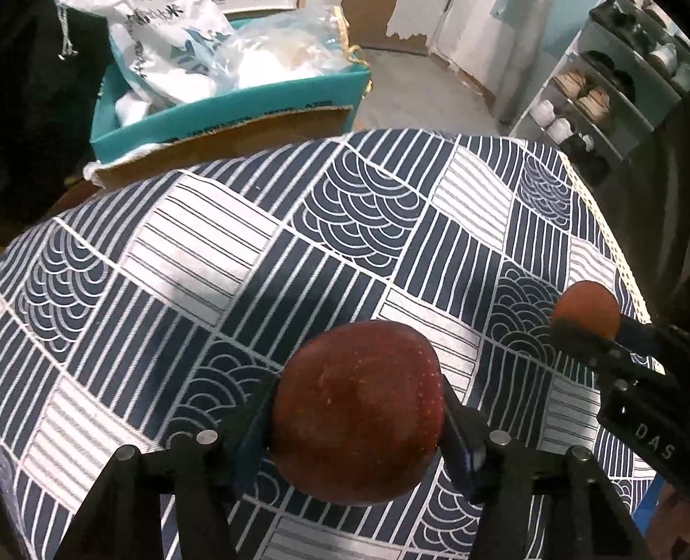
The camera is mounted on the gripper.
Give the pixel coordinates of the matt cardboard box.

[228, 117]

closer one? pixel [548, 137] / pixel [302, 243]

Depth-wise, of pixel [548, 137] and pixel [302, 243], the nearer is pixel [302, 243].

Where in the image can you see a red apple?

[357, 411]

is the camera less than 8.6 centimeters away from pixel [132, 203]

no

